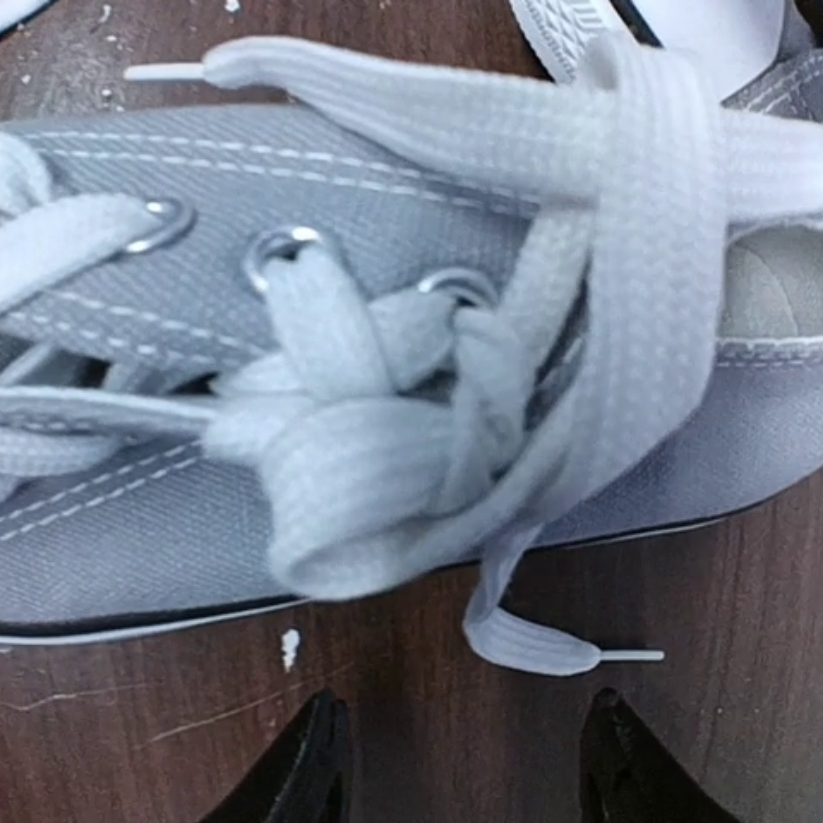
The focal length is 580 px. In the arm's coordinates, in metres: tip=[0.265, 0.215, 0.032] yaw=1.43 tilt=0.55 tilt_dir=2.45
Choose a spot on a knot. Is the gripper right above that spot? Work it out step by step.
Knot: at (376, 427)
Where the gripper would land: (432, 671)
Offset right in the image ≈ -0.020 m
Offset up in the image ≈ 0.051 m
Image right, in the arm's axes = (cos(yaw), sin(yaw)) = (cos(1.43), sin(1.43)) = (0.140, 0.990)
Image up, in the arm's axes = (-sin(yaw), cos(yaw)) = (-0.990, 0.140)
Move = offset right × image right + offset up × image up = -0.020 × (0.140, 0.990) + 0.051 × (-0.990, 0.140) = (-0.053, -0.013) m
Target = tip + move = (0.265, 0.215) + (-0.053, -0.013) = (0.212, 0.202) m
Length of the move = √((-0.053)² + (-0.013)²) = 0.055 m
Lined up (within 0.02 m)? 0.055 ≥ 0.02, so no
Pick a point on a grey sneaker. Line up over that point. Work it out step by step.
Grey sneaker: at (419, 321)
Where the gripper would land: (432, 671)
Offset right in the image ≈ -0.017 m
Offset up in the image ≈ 0.060 m
Image right, in the arm's axes = (cos(yaw), sin(yaw)) = (cos(1.43), sin(1.43)) = (0.140, 0.990)
Image up, in the arm's axes = (-sin(yaw), cos(yaw)) = (-0.990, 0.140)
Move = offset right × image right + offset up × image up = -0.017 × (0.140, 0.990) + 0.060 × (-0.990, 0.140) = (-0.062, -0.008) m
Target = tip + move = (0.265, 0.215) + (-0.062, -0.008) = (0.203, 0.207) m
Length of the move = √((-0.062)² + (-0.008)²) = 0.063 m
Lined up before moving (within 0.02 m)? 0.063 ≥ 0.02, so no
